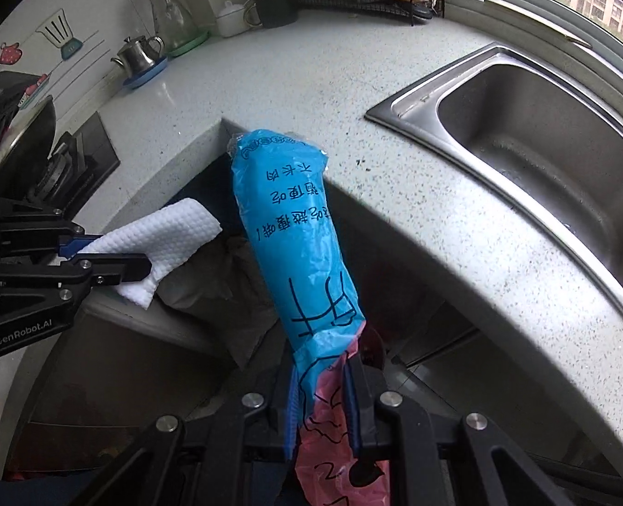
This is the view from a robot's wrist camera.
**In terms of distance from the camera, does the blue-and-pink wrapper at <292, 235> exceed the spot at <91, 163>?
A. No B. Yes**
A

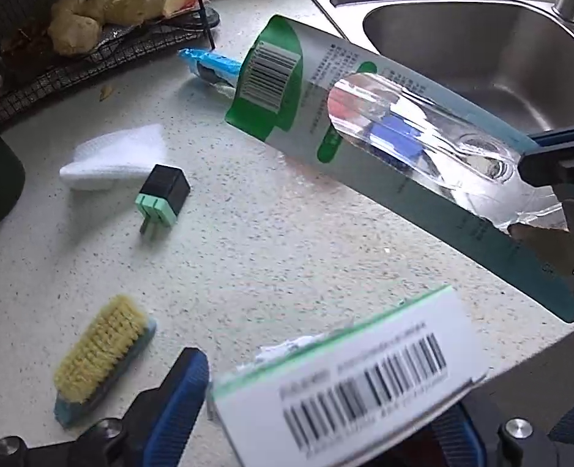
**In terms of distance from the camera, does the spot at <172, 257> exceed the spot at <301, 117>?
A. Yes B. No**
A

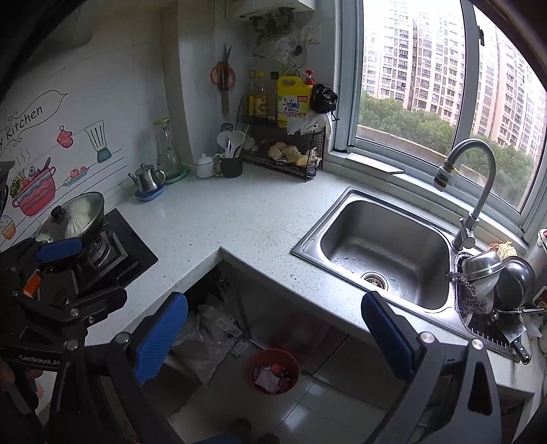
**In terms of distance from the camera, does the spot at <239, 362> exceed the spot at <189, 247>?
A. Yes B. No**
A

